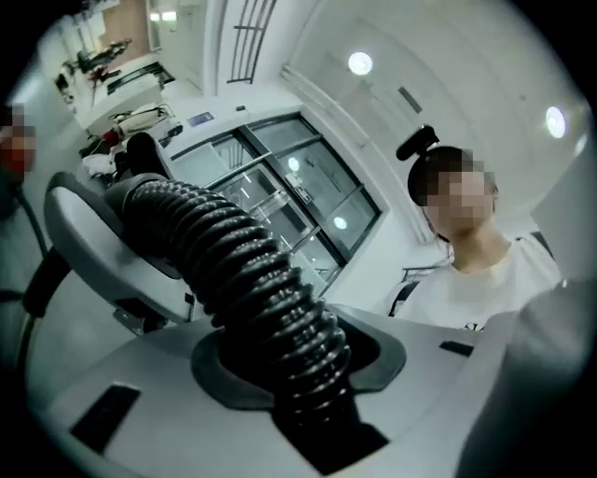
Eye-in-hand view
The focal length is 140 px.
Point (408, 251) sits 3.421m from the camera.
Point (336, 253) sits 2.841m from the camera.
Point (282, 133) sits 3.074m from the camera.
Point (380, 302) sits 2.638m from the camera.
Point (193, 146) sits 1.999m from the camera.
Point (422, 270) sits 2.695m from the camera.
